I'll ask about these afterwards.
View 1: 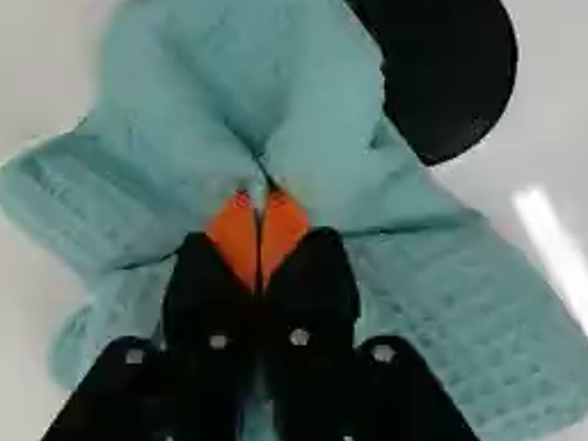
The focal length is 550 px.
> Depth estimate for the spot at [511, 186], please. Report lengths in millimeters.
~224 millimetres
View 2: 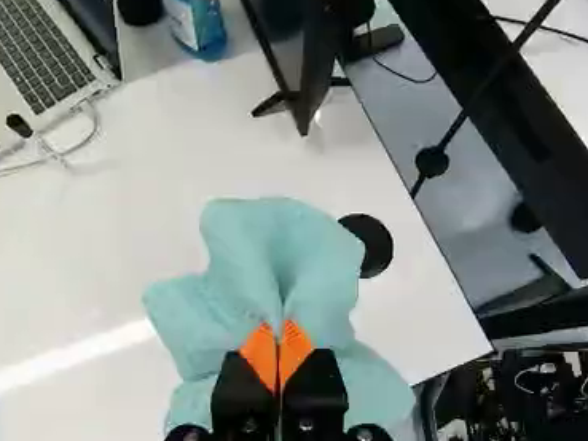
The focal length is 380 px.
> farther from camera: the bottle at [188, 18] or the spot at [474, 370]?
the spot at [474, 370]
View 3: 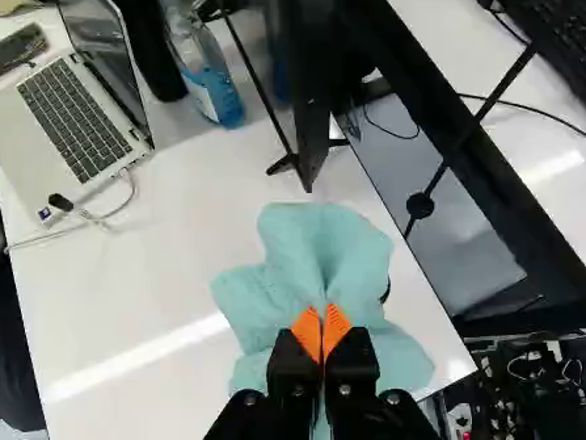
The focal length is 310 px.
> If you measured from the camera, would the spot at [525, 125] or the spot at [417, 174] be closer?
the spot at [525, 125]
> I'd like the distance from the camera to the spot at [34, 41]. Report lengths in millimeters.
~711 millimetres
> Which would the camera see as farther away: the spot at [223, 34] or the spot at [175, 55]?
the spot at [223, 34]
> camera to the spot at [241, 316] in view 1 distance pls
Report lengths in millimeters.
~137 millimetres
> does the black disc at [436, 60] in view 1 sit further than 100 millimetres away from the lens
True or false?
true
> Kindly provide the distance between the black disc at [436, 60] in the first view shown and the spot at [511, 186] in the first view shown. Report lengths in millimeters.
~58 millimetres
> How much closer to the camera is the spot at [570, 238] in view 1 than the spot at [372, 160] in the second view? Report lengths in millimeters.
337 millimetres
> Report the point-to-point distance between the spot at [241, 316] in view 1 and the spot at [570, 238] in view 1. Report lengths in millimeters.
~151 millimetres
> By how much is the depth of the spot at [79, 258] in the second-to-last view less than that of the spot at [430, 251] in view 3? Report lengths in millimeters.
761 millimetres
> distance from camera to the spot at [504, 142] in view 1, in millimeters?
~222 millimetres
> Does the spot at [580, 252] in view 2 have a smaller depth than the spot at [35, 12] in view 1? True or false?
false
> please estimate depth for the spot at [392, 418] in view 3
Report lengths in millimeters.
~105 millimetres
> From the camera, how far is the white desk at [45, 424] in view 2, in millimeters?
~413 millimetres
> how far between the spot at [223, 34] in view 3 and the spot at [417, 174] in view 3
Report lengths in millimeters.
~992 millimetres
